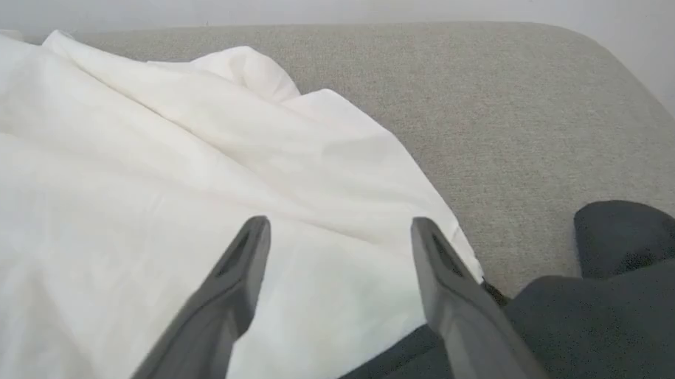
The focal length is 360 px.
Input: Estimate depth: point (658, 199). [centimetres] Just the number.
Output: 22.7
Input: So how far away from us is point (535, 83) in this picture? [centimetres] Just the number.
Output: 29.6
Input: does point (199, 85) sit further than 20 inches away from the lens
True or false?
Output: false
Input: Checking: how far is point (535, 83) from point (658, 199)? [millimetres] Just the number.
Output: 124
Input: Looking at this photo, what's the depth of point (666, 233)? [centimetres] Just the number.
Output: 16.9
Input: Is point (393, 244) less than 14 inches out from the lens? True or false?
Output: true
